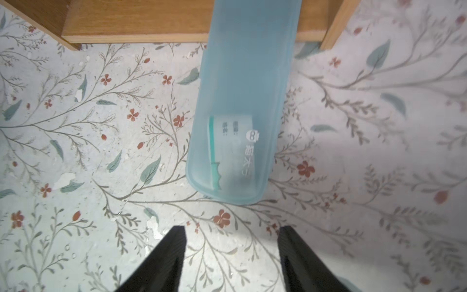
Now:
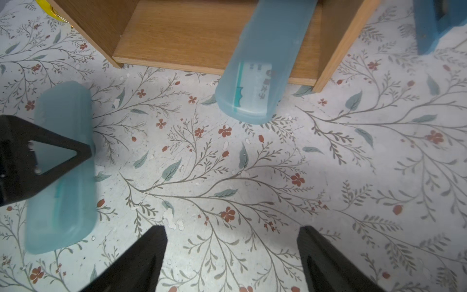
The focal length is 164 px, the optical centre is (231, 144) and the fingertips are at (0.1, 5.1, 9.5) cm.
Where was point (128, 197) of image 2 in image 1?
[105, 207]
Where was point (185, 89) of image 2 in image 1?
[157, 67]
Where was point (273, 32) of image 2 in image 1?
out of view
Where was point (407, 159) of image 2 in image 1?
[455, 128]
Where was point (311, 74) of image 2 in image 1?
[318, 23]
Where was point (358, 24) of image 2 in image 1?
out of view
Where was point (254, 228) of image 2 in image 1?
[254, 233]
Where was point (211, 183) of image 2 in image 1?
[199, 182]
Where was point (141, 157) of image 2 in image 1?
[114, 158]
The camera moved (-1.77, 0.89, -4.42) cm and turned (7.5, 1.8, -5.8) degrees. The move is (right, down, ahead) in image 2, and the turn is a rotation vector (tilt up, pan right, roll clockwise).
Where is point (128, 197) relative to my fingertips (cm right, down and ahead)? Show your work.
Same point in image 1: (105, 207)
Lens distortion: small
Corrected for the turn = (105, 207) rotated by (-7.5, -1.8, 5.8) degrees = (82, 220)
Shift in x = 82 − 128 = -46 px
Pixels from centre = 82 − 231 = -149 px
Depth = (focal length × move right − pixels from centre × move ahead) ÷ shift = (164 × (-1.77) − (-149) × (-4.42)) ÷ (-46) = (-290.28 − 658.58) ÷ (-46) = -948.86 ÷ (-46) = 20.6 cm
Right of the camera ≈ -13.0 cm
Down from the camera ≈ 6.3 cm
Offset = (right, down, depth) − fingertips = (-13.0, 6.3, 20.6) − (0.1, 5.1, 9.5) = (-13.1, 1.2, 11.1) cm
Between the fingers? no
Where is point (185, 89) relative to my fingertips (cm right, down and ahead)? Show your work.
Same point in image 1: (157, 67)
Lens distortion: small
Corrected for the turn = (157, 67) rotated by (-7.5, -1.8, 5.8) degrees = (162, 84)
Shift in x = 162 − 185 = -23 px
Pixels from centre = 162 − 231 = -69 px
Depth = (focal length × move right − pixels from centre × move ahead) ÷ shift = (164 × (-1.77) − (-69) × (-4.42)) ÷ (-23) = (-290.28 − 304.98) ÷ (-23) = -595.26 ÷ (-23) = 25.9 cm
Right of the camera ≈ -7.2 cm
Down from the camera ≈ -8.1 cm
Offset = (right, down, depth) − fingertips = (-7.2, -8.1, 25.9) − (0.1, 5.1, 9.5) = (-7.3, -13.2, 16.4) cm
Between the fingers? no
